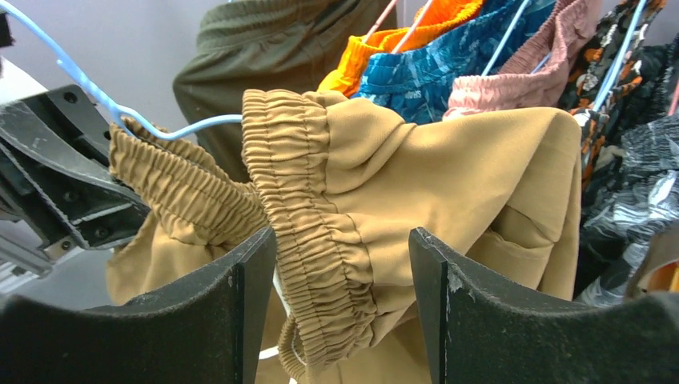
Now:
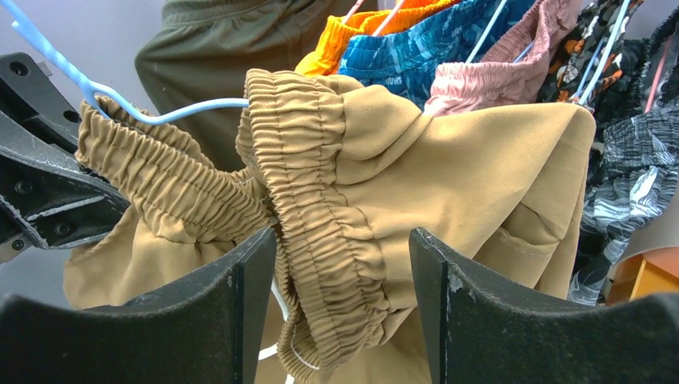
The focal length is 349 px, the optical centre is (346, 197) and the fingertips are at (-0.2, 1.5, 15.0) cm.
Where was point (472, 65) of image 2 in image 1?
[488, 77]
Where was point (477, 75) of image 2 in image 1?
[493, 87]
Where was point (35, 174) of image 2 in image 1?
[79, 185]
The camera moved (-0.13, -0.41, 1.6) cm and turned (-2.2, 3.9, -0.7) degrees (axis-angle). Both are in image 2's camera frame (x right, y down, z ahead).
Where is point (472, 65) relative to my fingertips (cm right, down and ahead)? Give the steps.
In image 1: (488, 77)
Lens distortion: small
Without the rotation = (488, 77) rotated by (2.2, -3.9, 0.7) degrees = (464, 67)
Disparity in x = 464 - 472 = -8 px, too small to triangulate
Depth by eye: about 28.7 cm
Right of the camera: about 10.5 cm
Down from the camera: about -11.0 cm
From the fingertips = (right, down, depth) - fingertips = (10.5, -11.0, 28.7) - (-0.2, 1.5, 15.0) = (10.7, -12.5, 13.7) cm
Between the fingers? no
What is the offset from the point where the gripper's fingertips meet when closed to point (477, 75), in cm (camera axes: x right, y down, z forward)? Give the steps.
In image 1: (493, 87)
Lens distortion: small
Without the rotation = (493, 87) rotated by (2.2, -3.9, 0.7) degrees = (469, 77)
Disparity in x = 469 - 477 = -8 px, too small to triangulate
Depth by eye: about 29.4 cm
Right of the camera: about 11.2 cm
Down from the camera: about -10.4 cm
From the fingertips = (right, down, depth) - fingertips = (11.2, -10.4, 29.4) - (-0.2, 1.5, 15.0) = (11.4, -11.9, 14.4) cm
Between the fingers? no
